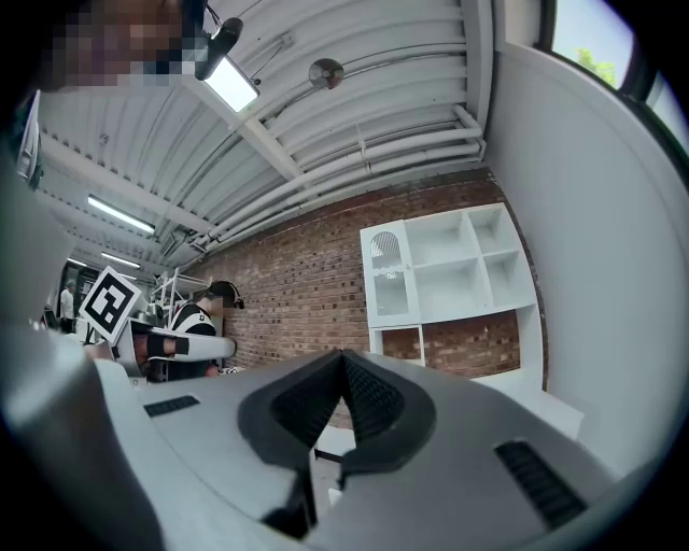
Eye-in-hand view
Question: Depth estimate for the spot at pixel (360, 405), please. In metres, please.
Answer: 0.080

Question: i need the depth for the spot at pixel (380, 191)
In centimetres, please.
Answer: 145.9

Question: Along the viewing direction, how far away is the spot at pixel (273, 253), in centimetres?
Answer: 180.5

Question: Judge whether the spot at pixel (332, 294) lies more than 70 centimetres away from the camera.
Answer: Yes.

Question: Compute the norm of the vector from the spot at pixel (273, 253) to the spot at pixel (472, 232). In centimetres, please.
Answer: 187.4

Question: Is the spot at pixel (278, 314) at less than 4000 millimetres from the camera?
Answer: Yes.

